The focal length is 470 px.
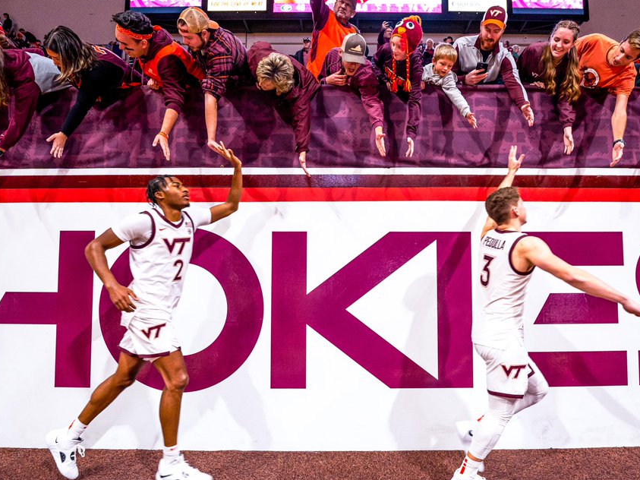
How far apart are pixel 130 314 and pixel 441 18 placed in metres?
8.30

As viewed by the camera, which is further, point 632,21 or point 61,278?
point 632,21

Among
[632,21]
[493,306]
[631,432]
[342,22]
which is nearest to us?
[493,306]

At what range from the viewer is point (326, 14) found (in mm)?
4336

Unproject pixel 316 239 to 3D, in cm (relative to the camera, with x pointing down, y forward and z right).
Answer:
(-1, 362, -2)

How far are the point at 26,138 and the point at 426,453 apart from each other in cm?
390

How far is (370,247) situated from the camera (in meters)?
3.59

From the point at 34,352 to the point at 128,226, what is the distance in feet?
5.20

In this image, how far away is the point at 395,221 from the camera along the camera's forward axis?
359 cm

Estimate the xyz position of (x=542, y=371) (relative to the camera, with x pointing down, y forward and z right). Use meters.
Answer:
(0.99, 3.43, 1.68)

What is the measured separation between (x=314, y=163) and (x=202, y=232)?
1.02m

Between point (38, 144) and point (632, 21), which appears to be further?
point (632, 21)

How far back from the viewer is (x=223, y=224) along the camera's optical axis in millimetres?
3674

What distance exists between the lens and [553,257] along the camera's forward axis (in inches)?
97.4

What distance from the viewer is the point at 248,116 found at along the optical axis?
145 inches

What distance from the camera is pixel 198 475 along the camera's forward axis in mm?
2955

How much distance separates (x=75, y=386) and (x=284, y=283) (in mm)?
1721

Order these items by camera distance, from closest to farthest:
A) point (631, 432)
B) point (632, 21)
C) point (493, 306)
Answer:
point (493, 306), point (631, 432), point (632, 21)

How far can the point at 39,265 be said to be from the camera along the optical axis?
148 inches

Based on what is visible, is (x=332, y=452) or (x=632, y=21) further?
(x=632, y=21)

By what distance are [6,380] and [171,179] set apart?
2.14 m

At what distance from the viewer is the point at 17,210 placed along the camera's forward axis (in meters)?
3.80

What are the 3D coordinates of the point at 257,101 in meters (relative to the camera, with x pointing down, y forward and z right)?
(-1.10, 3.70, -0.49)
